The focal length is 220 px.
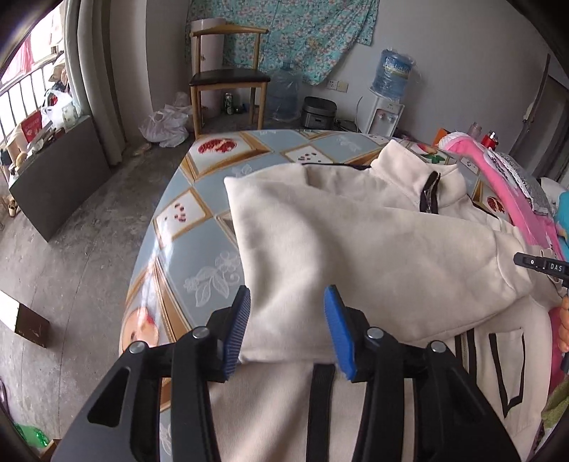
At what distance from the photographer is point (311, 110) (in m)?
1.228

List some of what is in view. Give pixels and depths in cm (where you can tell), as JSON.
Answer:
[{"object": "table", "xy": [185, 199], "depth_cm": 23.4}, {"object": "cream zip jacket", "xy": [355, 231], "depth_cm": 20.1}, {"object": "wooden chair", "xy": [227, 78], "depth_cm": 80.4}, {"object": "water dispenser", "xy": [387, 106]}]

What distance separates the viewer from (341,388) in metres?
0.125

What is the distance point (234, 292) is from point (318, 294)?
0.067 m

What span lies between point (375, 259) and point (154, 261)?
211 mm

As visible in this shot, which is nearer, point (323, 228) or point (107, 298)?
point (323, 228)

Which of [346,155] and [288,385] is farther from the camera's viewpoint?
[346,155]

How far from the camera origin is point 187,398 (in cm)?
4.5

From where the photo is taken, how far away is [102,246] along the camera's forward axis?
2.148 feet

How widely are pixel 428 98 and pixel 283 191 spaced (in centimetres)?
195.1

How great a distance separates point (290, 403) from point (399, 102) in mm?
1839

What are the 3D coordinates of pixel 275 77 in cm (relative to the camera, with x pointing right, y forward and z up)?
(-6.2, 116.8, 108.1)

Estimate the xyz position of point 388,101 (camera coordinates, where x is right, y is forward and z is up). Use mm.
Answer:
(759, 1227, 999)

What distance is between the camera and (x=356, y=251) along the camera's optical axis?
7.43 inches

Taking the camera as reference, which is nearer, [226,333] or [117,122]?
[226,333]

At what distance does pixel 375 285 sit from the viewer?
172mm

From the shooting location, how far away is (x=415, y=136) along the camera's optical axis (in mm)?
1557

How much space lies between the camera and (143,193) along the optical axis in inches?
33.10
